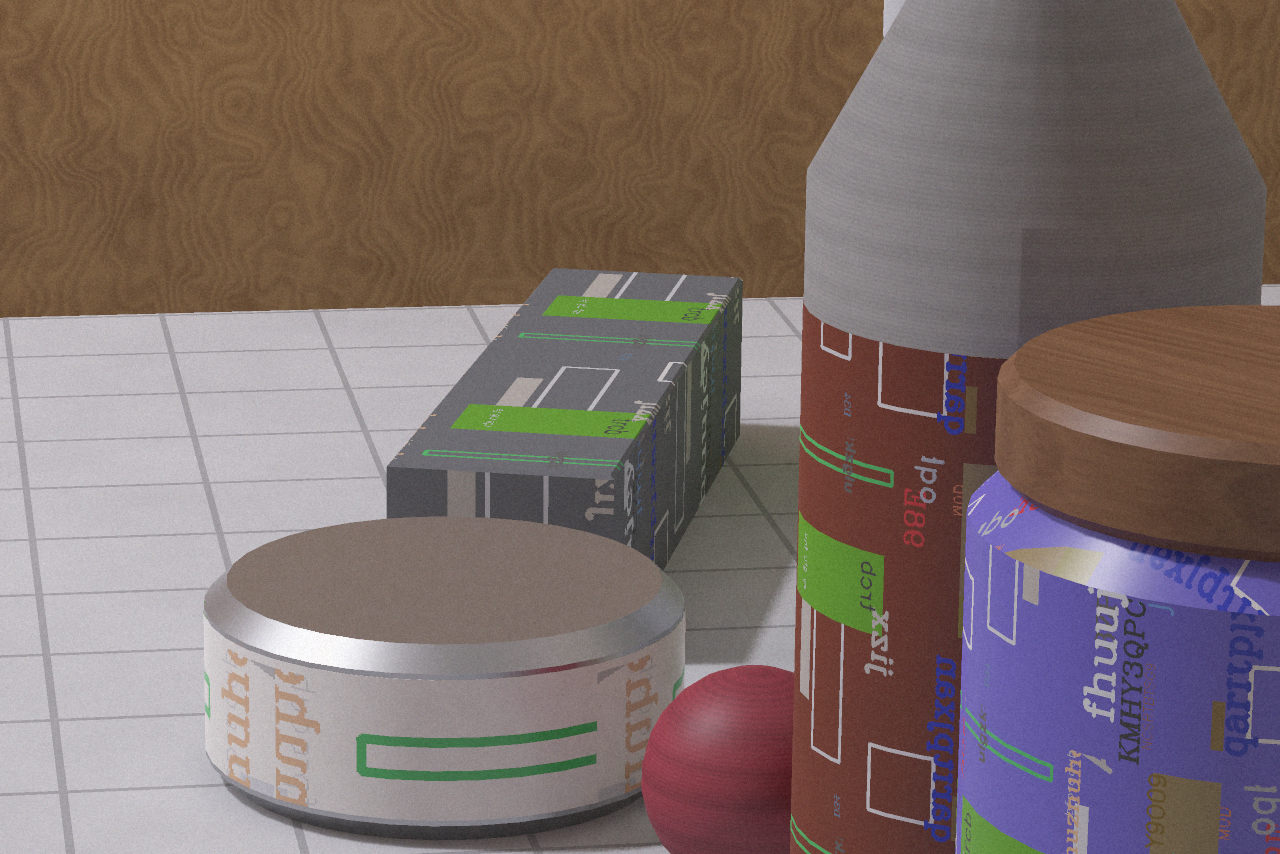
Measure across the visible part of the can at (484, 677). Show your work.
Physical size ≈ 8.4 cm
Edge pixels: (204, 677), (684, 677)
Size in pixels = 684 - 204 = 480 px
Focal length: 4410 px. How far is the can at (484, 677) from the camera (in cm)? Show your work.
Distance = focal length · physical size / size in pixels = 4410 · 8.4 / 480 = 77.2 cm
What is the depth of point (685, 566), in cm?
90.7
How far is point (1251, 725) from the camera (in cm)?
53.7
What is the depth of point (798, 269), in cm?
127.1
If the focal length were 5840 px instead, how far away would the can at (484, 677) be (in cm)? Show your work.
Distance = focal length · physical size / size in pixels = 5840 · 8.4 / 480 = 102.2 cm
